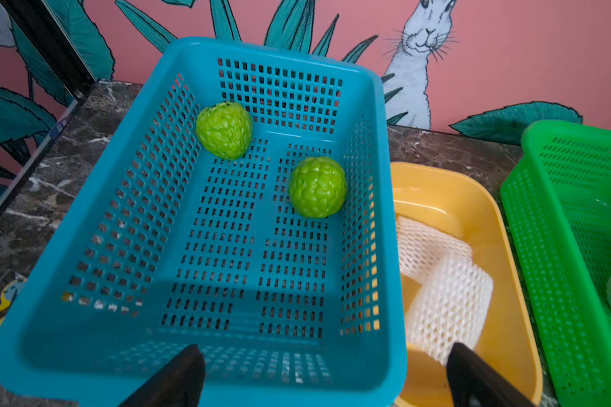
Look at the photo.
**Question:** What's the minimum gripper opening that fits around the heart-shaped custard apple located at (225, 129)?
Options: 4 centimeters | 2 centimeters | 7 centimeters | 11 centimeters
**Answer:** 7 centimeters

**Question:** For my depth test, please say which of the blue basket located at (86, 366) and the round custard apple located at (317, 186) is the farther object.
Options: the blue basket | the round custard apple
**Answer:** the round custard apple

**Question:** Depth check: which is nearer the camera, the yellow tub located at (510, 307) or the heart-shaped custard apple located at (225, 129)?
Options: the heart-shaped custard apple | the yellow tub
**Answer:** the yellow tub

